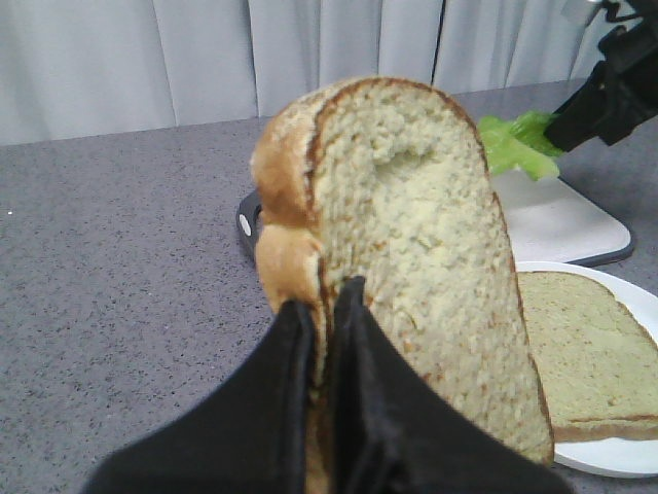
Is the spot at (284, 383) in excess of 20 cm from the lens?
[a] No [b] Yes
a
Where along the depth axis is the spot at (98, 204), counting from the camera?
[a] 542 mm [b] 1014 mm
a
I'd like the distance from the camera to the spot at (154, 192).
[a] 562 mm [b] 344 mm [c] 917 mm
a
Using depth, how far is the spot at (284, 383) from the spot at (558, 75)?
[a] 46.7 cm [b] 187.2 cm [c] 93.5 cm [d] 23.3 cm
c
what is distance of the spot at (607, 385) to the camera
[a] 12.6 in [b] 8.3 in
a
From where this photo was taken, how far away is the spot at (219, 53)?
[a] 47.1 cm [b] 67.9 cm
b
